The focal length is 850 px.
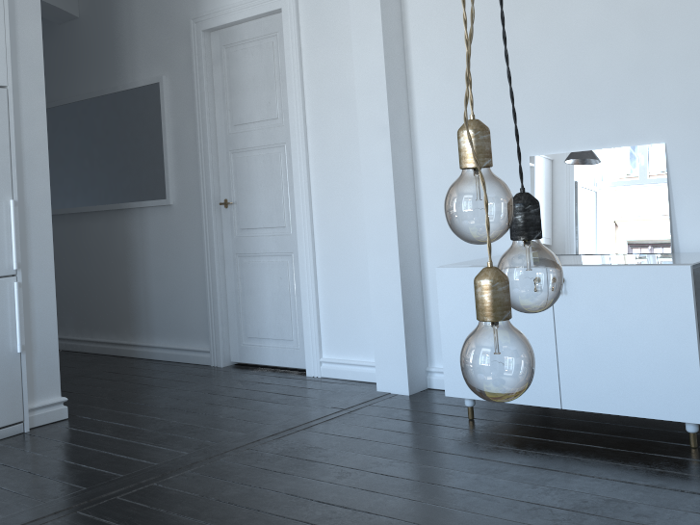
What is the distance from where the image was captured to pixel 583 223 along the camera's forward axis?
414 centimetres

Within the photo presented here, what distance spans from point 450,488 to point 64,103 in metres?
5.16

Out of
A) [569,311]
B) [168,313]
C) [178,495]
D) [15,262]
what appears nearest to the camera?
[178,495]

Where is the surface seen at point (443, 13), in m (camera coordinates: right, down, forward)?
(0.52, -1.38, 4.56)

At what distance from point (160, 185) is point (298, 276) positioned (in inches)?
57.5

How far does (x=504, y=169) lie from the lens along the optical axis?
174 inches

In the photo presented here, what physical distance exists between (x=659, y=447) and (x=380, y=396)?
1636 mm

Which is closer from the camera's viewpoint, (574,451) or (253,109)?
(574,451)

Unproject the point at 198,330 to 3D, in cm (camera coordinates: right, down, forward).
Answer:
(-108, 48, 616)

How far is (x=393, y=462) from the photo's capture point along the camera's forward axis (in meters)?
3.58

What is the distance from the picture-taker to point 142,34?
6304 millimetres

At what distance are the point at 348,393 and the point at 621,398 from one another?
5.75 feet

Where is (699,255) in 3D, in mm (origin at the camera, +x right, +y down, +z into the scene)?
(2252, -47, 5494)

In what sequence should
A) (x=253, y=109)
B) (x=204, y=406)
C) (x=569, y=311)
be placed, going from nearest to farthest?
(x=569, y=311), (x=204, y=406), (x=253, y=109)

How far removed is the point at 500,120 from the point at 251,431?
2.01 m

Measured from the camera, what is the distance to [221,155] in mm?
5916

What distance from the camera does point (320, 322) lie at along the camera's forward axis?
539 centimetres

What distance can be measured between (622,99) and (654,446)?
5.16ft

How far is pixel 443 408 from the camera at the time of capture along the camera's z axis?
173 inches

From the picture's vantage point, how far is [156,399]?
16.8 feet

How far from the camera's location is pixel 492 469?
3.41 meters

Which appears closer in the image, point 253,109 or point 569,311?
point 569,311
